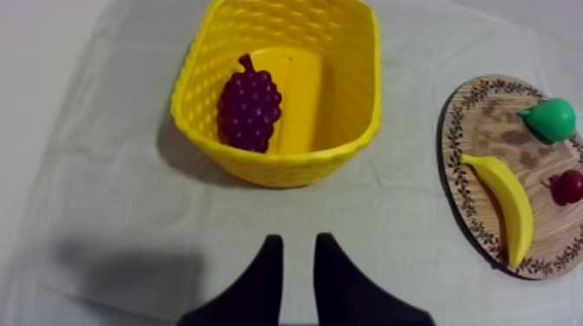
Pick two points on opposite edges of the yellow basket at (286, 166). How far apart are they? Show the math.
Real span ≈ 19.8 cm
Edges: (173, 94), (380, 94)
Span in pixels = 380 − 173 = 207 px
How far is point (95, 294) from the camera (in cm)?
33.2
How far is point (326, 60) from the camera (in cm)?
45.4
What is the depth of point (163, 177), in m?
0.392
